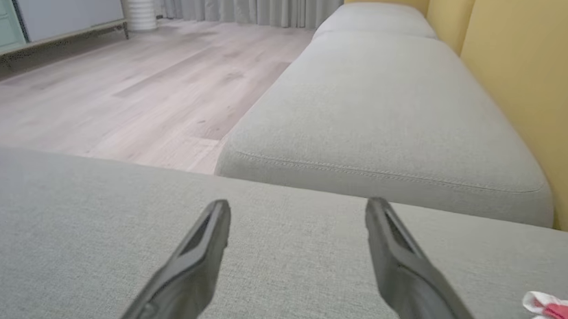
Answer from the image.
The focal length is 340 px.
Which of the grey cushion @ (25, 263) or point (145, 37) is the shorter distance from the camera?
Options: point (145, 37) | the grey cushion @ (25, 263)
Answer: the grey cushion @ (25, 263)
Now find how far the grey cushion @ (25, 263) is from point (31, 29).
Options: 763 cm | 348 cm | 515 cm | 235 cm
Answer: 235 cm
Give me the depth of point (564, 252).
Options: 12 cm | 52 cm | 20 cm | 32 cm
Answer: 32 cm
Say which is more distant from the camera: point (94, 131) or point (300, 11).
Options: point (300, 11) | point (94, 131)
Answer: point (300, 11)
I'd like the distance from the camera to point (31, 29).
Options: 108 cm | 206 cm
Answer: 206 cm
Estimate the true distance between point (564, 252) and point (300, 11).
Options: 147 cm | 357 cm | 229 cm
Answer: 357 cm
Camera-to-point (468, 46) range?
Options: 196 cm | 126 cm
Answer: 126 cm
